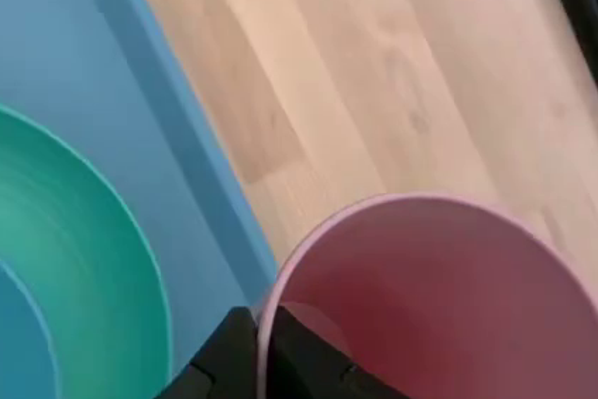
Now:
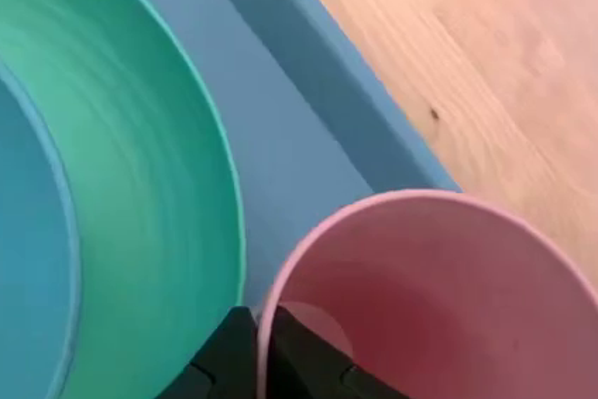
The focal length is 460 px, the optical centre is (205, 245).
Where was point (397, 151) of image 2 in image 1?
hidden
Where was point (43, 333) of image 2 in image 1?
out of view
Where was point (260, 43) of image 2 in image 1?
[203, 231]
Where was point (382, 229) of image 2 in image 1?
moved
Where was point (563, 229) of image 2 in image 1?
hidden
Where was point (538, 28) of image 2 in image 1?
hidden
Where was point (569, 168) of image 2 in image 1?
hidden
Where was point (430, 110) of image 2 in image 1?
hidden
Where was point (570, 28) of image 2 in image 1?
hidden
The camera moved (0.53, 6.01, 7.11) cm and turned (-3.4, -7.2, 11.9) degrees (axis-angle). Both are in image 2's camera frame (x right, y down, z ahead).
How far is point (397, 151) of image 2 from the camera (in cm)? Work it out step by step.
Same point in image 1: hidden, so can't triangulate
Depth ≈ 18.8 cm
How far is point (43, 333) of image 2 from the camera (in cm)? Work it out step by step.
Same point in image 1: out of view, so can't triangulate
Depth ≈ 15.3 cm
